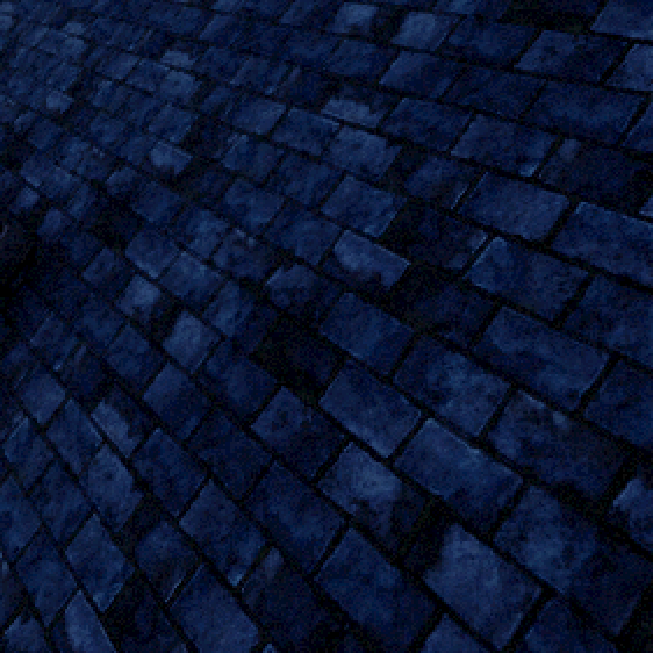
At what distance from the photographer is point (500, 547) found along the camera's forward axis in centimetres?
175

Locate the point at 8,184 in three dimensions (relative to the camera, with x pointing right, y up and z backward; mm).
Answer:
(-1808, 809, -4494)

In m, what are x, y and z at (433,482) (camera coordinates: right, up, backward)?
(0.29, -0.41, -1.94)

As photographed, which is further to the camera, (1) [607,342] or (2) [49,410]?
(2) [49,410]

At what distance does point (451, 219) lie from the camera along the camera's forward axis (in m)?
2.34

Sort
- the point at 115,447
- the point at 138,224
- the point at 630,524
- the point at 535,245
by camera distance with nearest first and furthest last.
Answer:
the point at 630,524 → the point at 535,245 → the point at 115,447 → the point at 138,224

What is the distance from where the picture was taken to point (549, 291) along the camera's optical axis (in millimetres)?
2005

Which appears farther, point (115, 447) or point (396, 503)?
point (115, 447)

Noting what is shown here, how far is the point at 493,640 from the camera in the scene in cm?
165

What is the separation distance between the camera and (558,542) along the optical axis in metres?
1.67

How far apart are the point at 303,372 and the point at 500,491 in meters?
0.82

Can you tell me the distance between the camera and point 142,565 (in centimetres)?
241

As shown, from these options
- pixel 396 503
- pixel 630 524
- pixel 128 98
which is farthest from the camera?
pixel 128 98

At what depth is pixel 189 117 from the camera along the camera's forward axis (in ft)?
12.0

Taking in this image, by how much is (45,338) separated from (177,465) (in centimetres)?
123

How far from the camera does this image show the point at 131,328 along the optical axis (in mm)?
3084

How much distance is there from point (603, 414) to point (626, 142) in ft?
2.76

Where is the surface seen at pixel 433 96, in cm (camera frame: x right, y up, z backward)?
(40, 83, -269)

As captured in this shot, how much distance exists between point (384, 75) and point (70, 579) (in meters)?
2.16

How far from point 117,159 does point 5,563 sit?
2.00 metres

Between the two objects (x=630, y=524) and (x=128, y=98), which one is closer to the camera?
(x=630, y=524)

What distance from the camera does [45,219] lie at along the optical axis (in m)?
4.00

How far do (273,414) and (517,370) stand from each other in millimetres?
828
